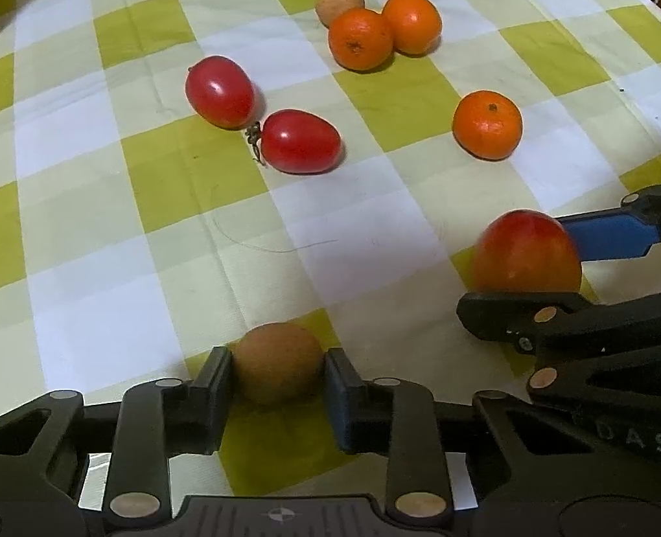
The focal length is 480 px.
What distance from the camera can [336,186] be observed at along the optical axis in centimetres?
20.9

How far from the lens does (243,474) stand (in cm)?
15.5

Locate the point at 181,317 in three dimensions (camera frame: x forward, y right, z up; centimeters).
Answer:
(17.9, -5.7, -1.9)

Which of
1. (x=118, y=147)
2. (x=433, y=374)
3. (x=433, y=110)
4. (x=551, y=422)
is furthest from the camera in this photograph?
(x=433, y=110)

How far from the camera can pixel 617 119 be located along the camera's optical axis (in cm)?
23.8

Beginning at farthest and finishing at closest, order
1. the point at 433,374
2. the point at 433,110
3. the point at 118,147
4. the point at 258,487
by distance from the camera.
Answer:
the point at 433,110 > the point at 118,147 > the point at 433,374 > the point at 258,487

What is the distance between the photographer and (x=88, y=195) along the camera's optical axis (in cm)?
19.9

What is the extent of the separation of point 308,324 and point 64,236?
11.3 centimetres

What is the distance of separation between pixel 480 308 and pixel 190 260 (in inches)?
4.43

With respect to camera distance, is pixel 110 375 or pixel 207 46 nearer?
pixel 110 375

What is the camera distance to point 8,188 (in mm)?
197

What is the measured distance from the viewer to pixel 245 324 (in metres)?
0.180

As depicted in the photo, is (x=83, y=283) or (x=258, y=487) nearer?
(x=258, y=487)

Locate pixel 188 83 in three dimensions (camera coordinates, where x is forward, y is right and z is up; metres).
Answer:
(0.203, -0.064, 0.085)

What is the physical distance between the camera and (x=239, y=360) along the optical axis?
0.146 meters

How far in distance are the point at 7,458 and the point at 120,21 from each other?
0.903 ft

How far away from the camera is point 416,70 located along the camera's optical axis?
24.3cm

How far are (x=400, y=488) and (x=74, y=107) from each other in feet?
0.794

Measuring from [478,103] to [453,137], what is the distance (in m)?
0.024

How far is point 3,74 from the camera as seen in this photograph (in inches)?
9.08

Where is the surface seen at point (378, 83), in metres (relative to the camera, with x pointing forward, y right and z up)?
(0.237, 0.026, 0.095)

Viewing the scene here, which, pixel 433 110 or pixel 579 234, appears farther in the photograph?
pixel 433 110

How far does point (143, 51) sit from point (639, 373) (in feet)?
0.891
